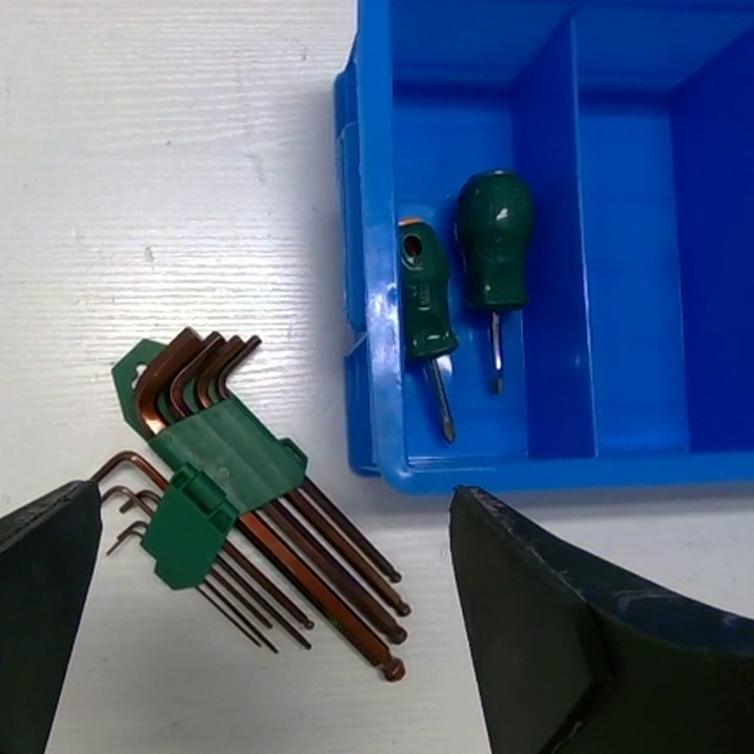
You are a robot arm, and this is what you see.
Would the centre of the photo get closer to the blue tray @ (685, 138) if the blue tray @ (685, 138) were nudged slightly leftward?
yes
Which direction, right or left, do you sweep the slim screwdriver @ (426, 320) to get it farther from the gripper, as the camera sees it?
right
